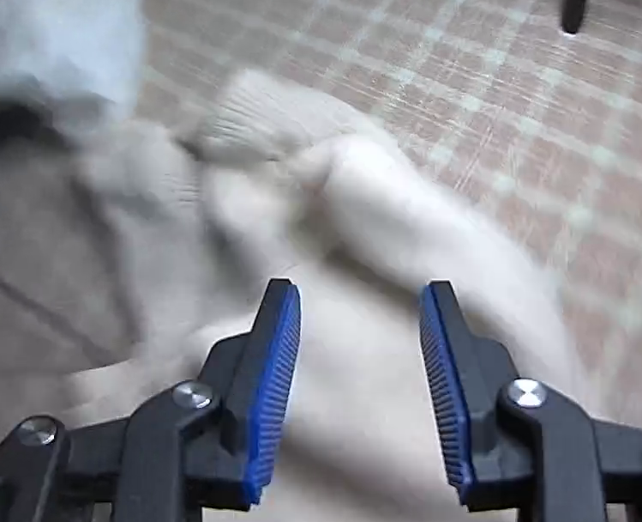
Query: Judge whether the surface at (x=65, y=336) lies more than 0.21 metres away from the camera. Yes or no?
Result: Yes
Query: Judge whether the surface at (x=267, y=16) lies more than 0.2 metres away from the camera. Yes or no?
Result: Yes
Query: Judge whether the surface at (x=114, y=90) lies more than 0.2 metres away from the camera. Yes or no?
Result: Yes
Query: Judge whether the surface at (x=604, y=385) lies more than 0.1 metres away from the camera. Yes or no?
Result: Yes
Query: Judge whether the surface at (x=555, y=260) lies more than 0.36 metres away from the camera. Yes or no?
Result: No
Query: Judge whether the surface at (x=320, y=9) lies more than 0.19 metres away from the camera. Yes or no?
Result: Yes
